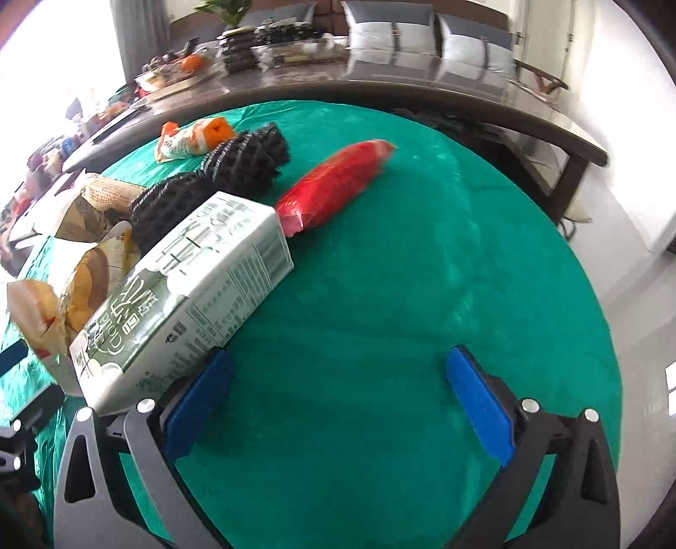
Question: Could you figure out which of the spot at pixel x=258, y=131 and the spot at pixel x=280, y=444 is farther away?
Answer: The spot at pixel x=258, y=131.

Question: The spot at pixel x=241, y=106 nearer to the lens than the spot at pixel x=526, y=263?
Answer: No.

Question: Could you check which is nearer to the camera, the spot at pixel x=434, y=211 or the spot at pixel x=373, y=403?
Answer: The spot at pixel x=373, y=403.

